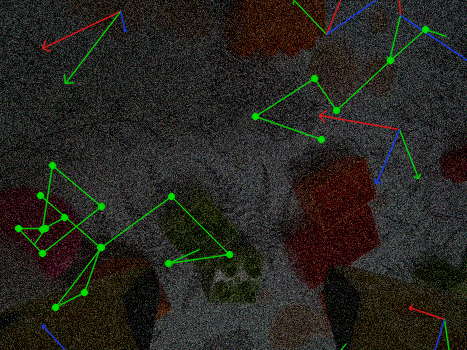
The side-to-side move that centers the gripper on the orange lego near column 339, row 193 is sixty-six millimetres right.
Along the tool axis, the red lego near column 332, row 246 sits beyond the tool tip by eighty-four millimetres.
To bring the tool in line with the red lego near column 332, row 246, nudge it right.
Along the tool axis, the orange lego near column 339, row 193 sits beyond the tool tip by ninety-four millimetres.
